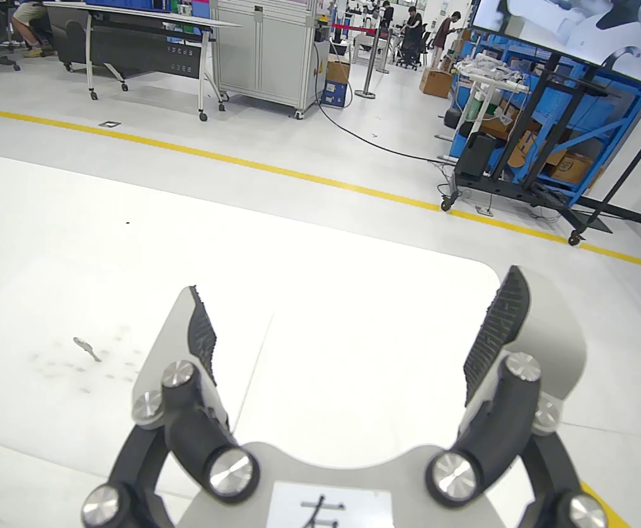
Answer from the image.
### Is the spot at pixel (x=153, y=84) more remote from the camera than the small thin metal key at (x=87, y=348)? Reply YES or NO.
YES

